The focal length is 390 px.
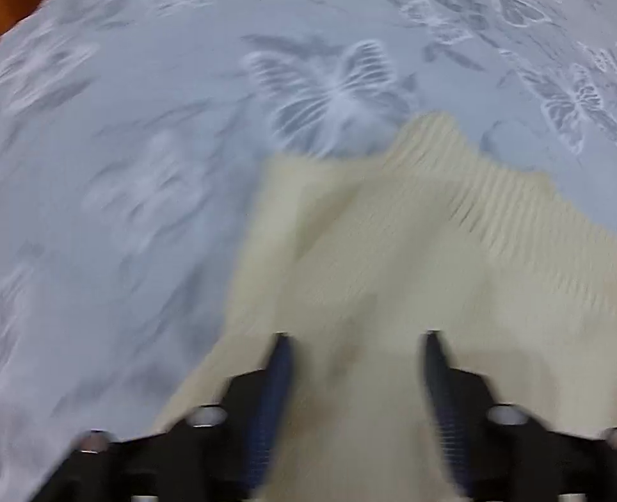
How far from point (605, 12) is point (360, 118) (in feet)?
2.125

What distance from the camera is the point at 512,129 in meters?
0.279

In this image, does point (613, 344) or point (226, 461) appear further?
point (613, 344)

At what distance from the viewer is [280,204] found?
0.686 feet

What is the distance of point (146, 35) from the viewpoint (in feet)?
0.899

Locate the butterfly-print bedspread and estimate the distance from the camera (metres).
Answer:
(166, 112), 0.243 metres

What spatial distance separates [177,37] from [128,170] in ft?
0.438

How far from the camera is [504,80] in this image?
0.305 m

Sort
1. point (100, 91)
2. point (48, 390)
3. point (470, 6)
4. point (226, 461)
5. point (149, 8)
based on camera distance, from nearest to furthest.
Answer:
point (226, 461)
point (48, 390)
point (100, 91)
point (149, 8)
point (470, 6)

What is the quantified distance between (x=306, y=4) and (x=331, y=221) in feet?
0.779

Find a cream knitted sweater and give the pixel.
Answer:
(518, 298)

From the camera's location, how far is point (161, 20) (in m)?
0.284

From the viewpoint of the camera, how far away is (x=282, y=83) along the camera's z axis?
0.264 metres

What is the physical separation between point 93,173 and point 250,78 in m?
0.128

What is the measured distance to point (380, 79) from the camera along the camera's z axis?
0.279m

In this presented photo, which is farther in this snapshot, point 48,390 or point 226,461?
point 48,390

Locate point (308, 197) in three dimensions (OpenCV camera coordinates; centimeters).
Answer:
(0.0, -2.9, 21.1)

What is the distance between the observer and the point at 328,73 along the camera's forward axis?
27.4 centimetres

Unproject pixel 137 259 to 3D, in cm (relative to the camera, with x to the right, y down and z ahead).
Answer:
(-9.4, 0.5, 20.2)
